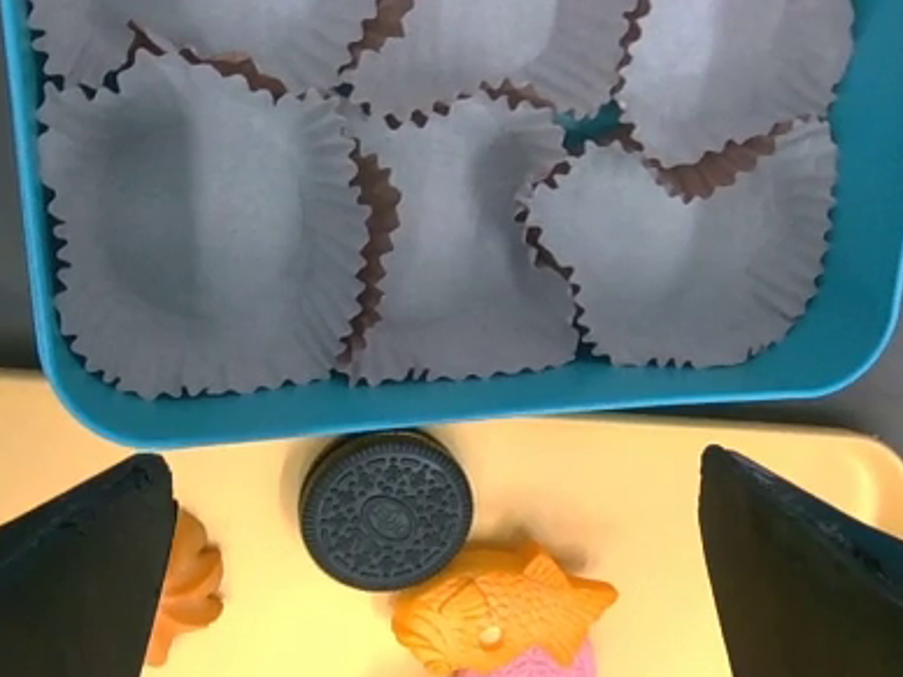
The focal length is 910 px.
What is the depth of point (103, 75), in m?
0.181
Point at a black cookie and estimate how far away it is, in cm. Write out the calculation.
Pixel: (385, 499)
Edges: (301, 511), (471, 511)
Apparent size = 471 - 301 = 170 px
Real size ≈ 4.5 cm
Depth = focal length * real size / apparent size = 910 * 4.5 / 170 = 24.1 cm
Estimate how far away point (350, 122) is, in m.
0.196
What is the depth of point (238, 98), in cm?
19.3
